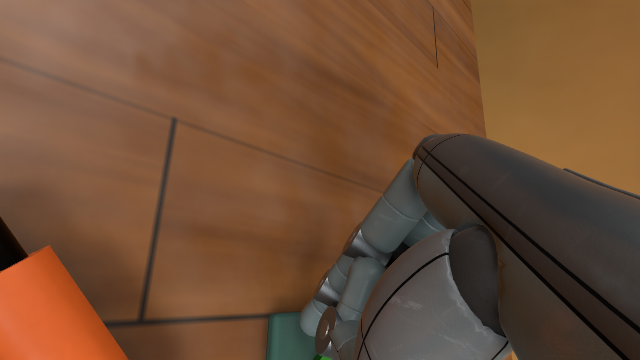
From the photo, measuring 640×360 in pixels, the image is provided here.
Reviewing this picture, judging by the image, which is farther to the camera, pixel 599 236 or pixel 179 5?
pixel 179 5

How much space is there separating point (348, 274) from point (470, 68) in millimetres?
464

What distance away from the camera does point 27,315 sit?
0.308 ft

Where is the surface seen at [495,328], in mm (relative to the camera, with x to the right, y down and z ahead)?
(40, 34, 79)

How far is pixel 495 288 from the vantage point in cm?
7.6

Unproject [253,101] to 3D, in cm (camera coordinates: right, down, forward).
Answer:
(-3.9, -4.6, 20.0)

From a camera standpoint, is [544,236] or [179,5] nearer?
[544,236]

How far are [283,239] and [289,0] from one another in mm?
165

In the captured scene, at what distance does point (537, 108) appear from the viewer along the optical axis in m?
0.661

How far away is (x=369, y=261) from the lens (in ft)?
0.487

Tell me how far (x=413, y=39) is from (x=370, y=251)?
11.89 inches

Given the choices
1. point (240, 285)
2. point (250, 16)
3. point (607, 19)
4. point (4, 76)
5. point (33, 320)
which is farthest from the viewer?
point (607, 19)

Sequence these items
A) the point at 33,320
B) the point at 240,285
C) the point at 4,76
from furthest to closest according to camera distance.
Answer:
the point at 240,285
the point at 4,76
the point at 33,320

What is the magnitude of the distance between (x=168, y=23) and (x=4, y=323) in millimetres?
140

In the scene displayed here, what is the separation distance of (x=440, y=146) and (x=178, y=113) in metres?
0.121

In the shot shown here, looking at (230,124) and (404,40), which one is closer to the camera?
(230,124)

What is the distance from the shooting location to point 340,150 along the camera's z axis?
0.251 meters

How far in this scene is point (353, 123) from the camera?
0.882ft

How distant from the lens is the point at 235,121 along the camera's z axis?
0.619 ft

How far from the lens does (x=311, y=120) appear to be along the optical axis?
0.234 meters

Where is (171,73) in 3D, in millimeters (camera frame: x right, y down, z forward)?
(-72, -52, 167)

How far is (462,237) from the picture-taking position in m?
0.087

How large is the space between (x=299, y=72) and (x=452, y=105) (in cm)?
26.6
